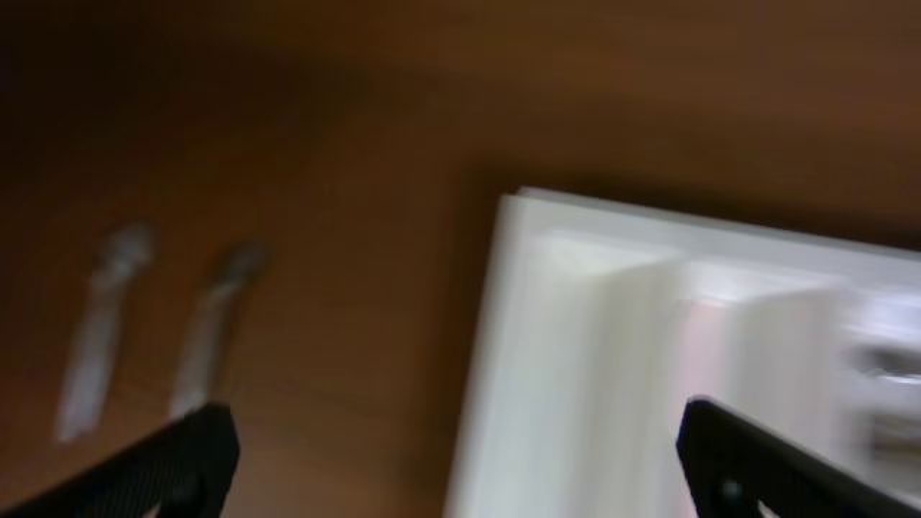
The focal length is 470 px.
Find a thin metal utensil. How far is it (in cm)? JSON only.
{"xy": [130, 243], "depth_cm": 32.1}
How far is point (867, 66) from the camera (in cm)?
31.0
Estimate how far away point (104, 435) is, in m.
0.295
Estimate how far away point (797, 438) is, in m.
0.236
